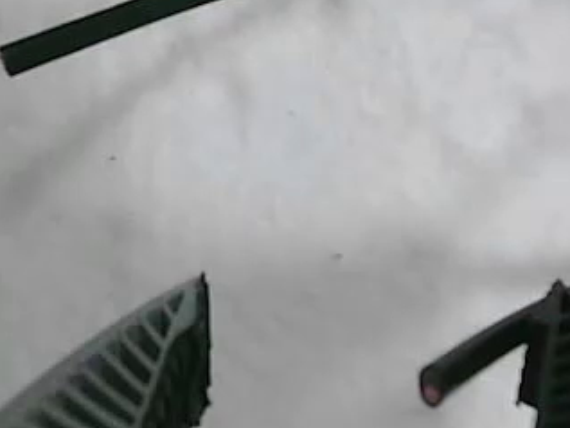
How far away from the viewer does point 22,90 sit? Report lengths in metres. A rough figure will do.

approx. 0.17 metres

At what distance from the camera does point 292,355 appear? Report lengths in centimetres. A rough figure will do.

approx. 15 centimetres

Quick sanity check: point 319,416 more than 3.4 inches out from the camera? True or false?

true

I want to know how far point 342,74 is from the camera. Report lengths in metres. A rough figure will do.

approx. 0.15 metres

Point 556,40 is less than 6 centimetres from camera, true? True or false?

false

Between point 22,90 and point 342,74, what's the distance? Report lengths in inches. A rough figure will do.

approx. 3 inches

